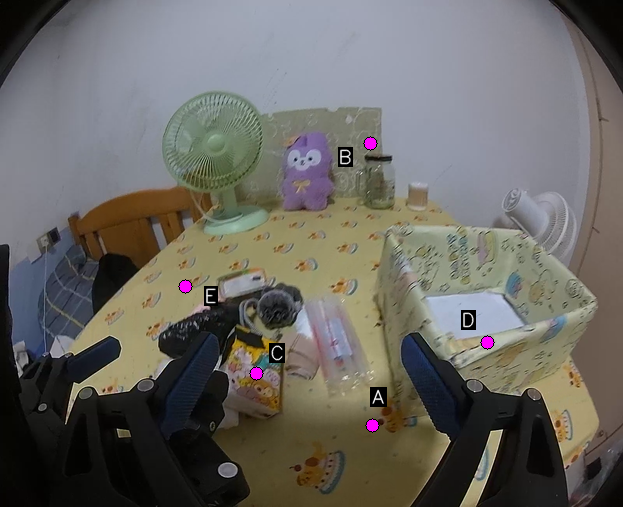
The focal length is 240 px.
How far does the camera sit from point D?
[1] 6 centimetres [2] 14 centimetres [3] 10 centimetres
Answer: 3
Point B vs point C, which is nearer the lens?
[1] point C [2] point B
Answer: 1
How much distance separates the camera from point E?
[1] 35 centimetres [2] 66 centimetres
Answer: 1
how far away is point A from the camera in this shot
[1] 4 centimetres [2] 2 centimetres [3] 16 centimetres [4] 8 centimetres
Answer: 3
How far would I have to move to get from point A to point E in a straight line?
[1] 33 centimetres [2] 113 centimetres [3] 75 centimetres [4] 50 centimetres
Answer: 1
